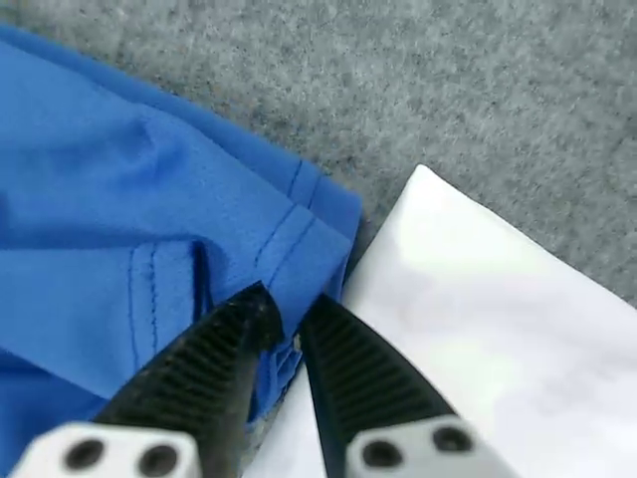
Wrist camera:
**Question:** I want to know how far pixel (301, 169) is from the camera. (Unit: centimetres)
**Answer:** It's about 13.1 cm away.

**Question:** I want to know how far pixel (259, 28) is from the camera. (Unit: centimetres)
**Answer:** It's about 13.9 cm away.

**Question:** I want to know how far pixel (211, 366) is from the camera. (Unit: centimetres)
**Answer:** It's about 9.8 cm away.

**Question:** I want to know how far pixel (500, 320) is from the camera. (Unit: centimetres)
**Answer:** It's about 15.6 cm away.

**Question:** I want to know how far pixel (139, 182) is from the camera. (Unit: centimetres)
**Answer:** It's about 12.6 cm away.

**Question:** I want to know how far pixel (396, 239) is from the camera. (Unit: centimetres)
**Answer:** It's about 14.9 cm away.

